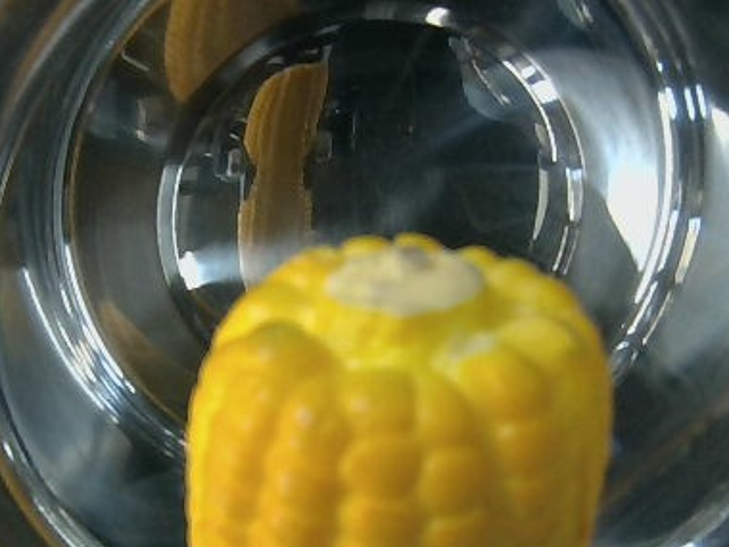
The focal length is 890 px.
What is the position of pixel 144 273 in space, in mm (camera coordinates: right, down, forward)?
(-70, 0, 280)

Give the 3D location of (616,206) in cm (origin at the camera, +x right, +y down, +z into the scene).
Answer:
(8.0, -2.1, 29.2)

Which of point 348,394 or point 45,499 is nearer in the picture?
point 348,394

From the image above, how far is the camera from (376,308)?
0.099 m

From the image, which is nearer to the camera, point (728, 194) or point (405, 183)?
point (728, 194)

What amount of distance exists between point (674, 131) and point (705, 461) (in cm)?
9.6

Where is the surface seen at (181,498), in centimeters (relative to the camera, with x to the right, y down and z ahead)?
(-5.4, 6.6, 25.4)

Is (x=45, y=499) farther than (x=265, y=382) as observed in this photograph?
Yes

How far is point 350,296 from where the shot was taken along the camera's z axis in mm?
101

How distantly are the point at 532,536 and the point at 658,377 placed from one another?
20.2cm

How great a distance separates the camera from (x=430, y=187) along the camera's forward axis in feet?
0.952

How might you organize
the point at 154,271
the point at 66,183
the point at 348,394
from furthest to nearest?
the point at 154,271 → the point at 66,183 → the point at 348,394

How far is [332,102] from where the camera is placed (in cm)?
27.6

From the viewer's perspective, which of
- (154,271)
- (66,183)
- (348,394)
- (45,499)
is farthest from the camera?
(154,271)

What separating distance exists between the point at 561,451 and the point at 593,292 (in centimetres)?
21.3

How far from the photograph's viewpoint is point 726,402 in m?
0.260

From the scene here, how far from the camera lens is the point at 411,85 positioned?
0.278 metres

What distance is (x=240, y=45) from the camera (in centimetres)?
25.9

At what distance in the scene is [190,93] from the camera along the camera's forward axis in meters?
0.261

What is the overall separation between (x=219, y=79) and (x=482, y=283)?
0.578ft

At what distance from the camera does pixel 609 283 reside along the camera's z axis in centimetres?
30.1

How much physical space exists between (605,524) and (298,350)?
20.1 cm
